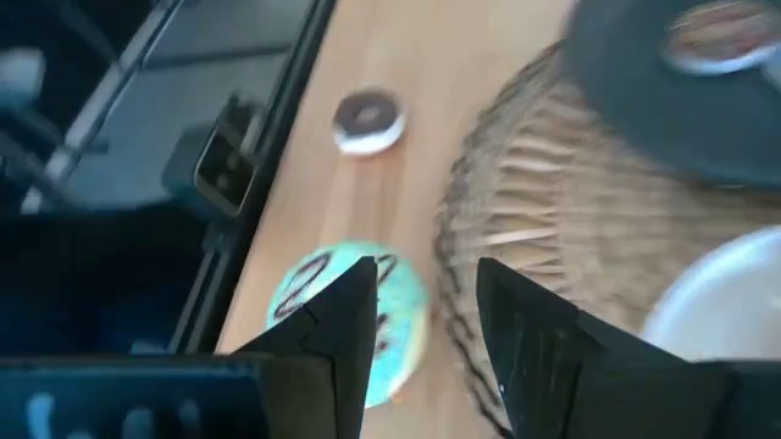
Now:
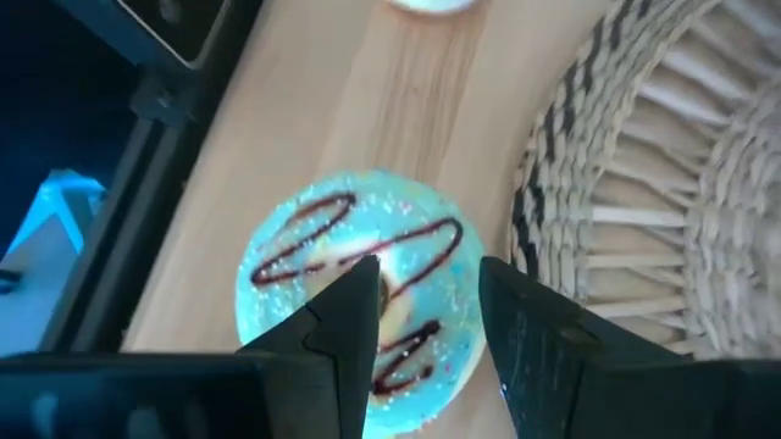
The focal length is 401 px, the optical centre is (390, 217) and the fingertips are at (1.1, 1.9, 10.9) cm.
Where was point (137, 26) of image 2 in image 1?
[206, 196]
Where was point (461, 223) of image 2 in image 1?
[398, 257]
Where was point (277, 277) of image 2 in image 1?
[288, 310]
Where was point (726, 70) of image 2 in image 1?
[553, 140]
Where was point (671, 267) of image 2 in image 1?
[550, 261]
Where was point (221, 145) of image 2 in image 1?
[257, 254]
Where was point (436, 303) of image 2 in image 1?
[384, 302]
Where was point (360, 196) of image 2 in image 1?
[333, 254]
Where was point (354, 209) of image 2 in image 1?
[329, 262]
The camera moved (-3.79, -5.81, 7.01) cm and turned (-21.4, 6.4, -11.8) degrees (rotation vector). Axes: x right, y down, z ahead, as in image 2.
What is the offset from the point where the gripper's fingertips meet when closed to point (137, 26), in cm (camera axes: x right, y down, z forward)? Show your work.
Match in image 1: (206, 196)
Lens distortion: small
Without the rotation = (206, 196) rotated by (21.4, -6.4, 11.8) degrees = (149, -23)
Disparity in y = -23 − 26 = -49 px
Pixels from centre = -23 − 217 = -240 px
Depth = (focal length × move down − pixels from centre × move ahead) / disparity = (401 × (-5.81) − (-240) × 7.01) / (-49) = (-2329.81 − (-1682.4)) / (-49) = -647.41 / (-49) = 13.2 cm
Right of the camera = (x − centre x) × depth / focal length = (137 − 390) × 13.2 / 401 = -8.3 cm
Down from the camera = (y − centre y) × depth / focal length = (26 − 217) × 13.2 / 401 = -6.3 cm
From the fingertips = (right, down, depth) − fingertips = (-8.3, -6.3, 13.2) − (1.1, 1.9, 10.9) = (-9.4, -8.2, 2.3) cm
If I closed now, would that point be between the fingertips? no
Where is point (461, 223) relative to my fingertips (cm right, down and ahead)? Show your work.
Match in image 1: (398, 257)
Lens distortion: small
Without the rotation = (398, 257) rotated by (21.4, -6.4, 11.8) degrees = (360, 101)
Disparity in y = 101 − 223 = -122 px
Pixels from centre = 101 − 217 = -116 px
Depth = (focal length × move down − pixels from centre × move ahead) / disparity = (401 × (-5.81) − (-116) × 7.01) / (-122) = (-2329.81 − (-813.16)) / (-122) = -1516.65 / (-122) = 12.4 cm
Right of the camera = (x − centre x) × depth / focal length = (461 − 390) × 12.4 / 401 = 2.2 cm
Down from the camera = (y − centre y) × depth / focal length = (223 − 217) × 12.4 / 401 = 0.2 cm
From the fingertips = (right, down, depth) − fingertips = (2.2, 0.2, 12.4) − (1.1, 1.9, 10.9) = (1.1, -1.7, 1.5) cm
If I closed now, would that point be between the fingertips? no
